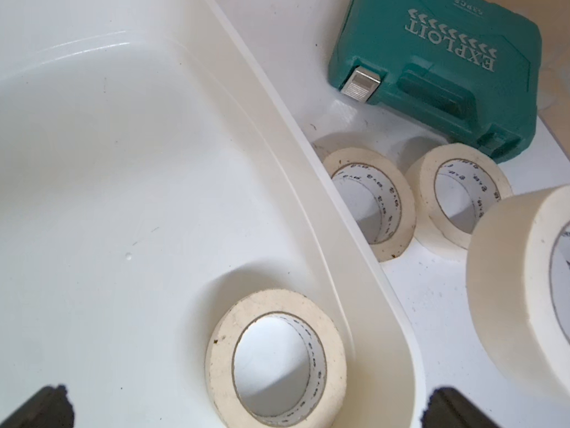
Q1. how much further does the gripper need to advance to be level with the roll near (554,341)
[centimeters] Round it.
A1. 7 cm

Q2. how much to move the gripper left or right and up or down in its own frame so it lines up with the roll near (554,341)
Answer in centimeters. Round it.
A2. right 15 cm / down 5 cm

